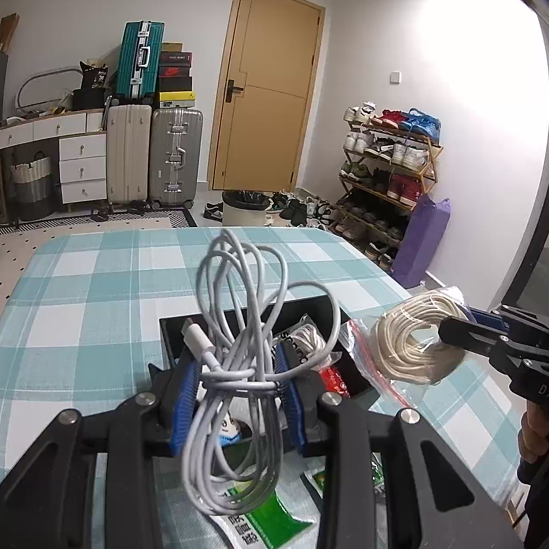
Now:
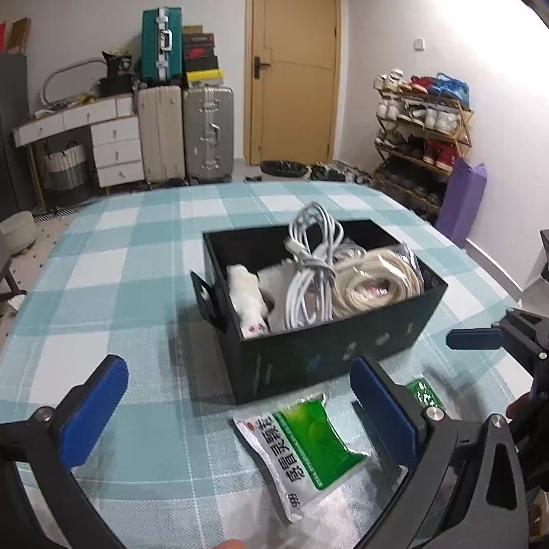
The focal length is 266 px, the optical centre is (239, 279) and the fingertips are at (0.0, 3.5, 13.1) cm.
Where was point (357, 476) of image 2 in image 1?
[304, 538]
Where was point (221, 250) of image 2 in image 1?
[179, 333]
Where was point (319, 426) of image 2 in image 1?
[269, 502]
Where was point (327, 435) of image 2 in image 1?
[276, 508]
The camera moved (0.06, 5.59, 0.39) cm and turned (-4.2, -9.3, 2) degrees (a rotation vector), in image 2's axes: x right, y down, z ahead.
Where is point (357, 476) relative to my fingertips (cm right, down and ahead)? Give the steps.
In image 1: (304, 538)
Lens distortion: too large to triangulate
Depth by eye ≈ 12.3 cm
Right of the camera ≈ 7.5 cm
Down from the camera ≈ 12.6 cm
From the fingertips = (right, down, depth) - fingertips = (7.5, 12.6, 12.3) - (0.0, 3.5, 13.1) = (7.5, 9.1, -0.8) cm
Would the fingertips close on that exact spot? no
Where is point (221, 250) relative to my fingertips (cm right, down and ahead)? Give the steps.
In image 1: (179, 333)
Lens distortion: small
Corrected for the turn = (179, 333) rotated by (4.2, 9.3, -2) degrees = (225, 313)
Shift in y = 313 - 250 = 63 px
Pixels from centre = 313 - 279 = 34 px
Depth = (focal length · move down - pixels from centre · move ahead) / shift = (266 · 5.59 - 34 · 0.39) / 63 = (1486.94 - 13.26) / 63 = 1473.68 / 63 = 23.4 cm
Right of the camera = (x - centre x) · depth / focal length = (221 - 239) · 23.4 / 266 = -1.6 cm
Down from the camera = (y - centre y) · depth / focal length = (250 - 279) · 23.4 / 266 = -2.6 cm
From the fingertips = (right, down, depth) - fingertips = (-1.6, -2.6, 23.4) - (0.0, 3.5, 13.1) = (-1.6, -6.1, 10.3) cm
Would the fingertips close on that exact spot? no
